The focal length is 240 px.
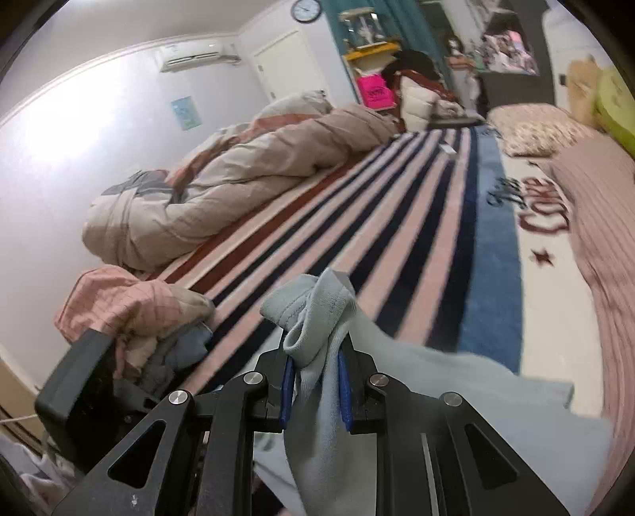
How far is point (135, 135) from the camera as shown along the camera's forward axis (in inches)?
67.33

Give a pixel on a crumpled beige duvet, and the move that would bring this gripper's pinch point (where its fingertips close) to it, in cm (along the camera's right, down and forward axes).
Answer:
(237, 178), offset (-23.4, -32.3, 57.5)

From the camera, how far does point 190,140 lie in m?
2.236

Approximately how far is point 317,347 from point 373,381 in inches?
1.26

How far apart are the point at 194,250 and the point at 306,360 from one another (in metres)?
0.635

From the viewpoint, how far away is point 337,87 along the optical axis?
7.999 ft

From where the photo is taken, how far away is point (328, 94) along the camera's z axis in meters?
2.571

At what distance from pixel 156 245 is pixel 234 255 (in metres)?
0.282

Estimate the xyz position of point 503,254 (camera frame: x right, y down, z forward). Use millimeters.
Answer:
(247, -21, 246)

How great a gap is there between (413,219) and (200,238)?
1.804 feet

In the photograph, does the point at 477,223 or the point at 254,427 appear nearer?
the point at 254,427

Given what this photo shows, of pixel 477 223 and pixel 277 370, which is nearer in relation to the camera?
pixel 277 370

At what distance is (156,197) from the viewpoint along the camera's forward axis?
597 millimetres

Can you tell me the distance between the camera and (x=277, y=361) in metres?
0.092

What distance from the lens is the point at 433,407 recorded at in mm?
63

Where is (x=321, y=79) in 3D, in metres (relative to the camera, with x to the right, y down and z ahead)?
(0.119, -2.451, 2.439)

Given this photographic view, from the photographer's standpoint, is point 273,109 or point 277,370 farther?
point 273,109

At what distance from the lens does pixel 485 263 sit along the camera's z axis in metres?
0.250
